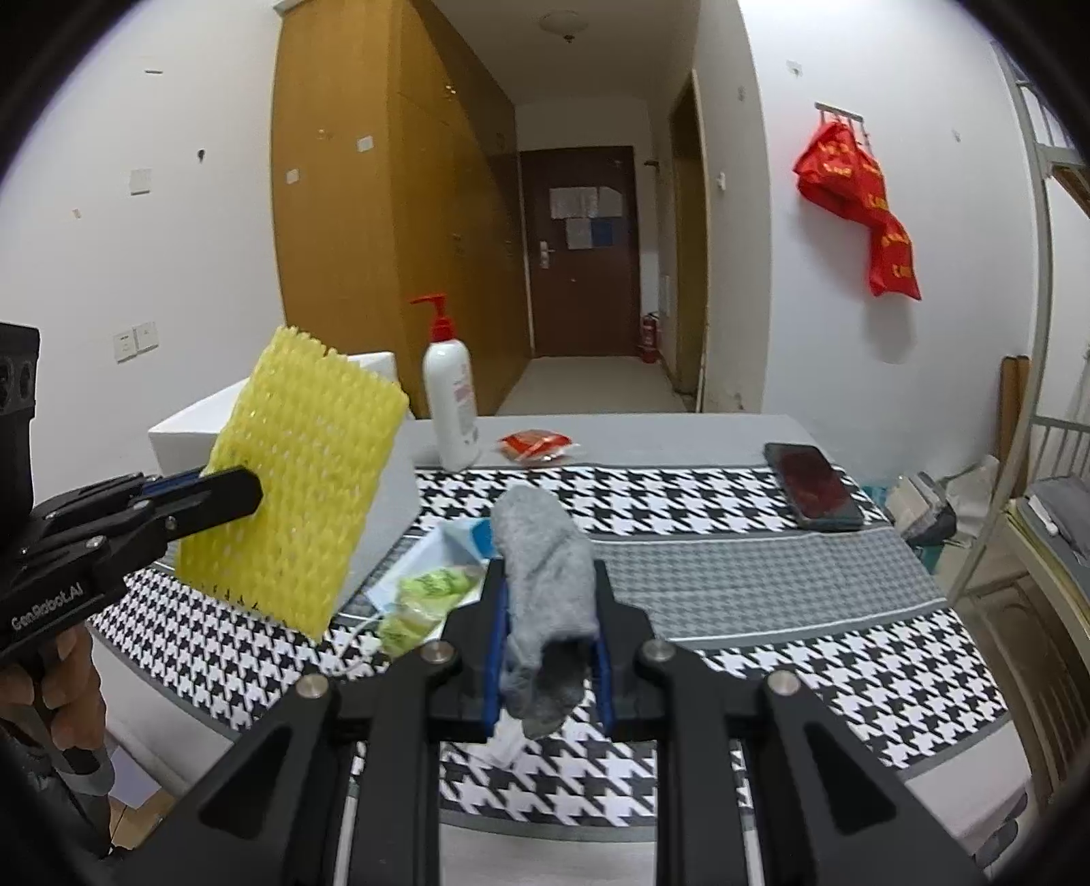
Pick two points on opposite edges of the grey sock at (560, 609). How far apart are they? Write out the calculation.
True size: about 2.0 cm
Edge pixels: (508, 613), (595, 608)
Size in the image = sqrt((595 - 508)^2 + (613 - 608)^2) = 87 px
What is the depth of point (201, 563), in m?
0.116
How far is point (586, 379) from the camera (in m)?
3.277
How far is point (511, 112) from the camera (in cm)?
267.9
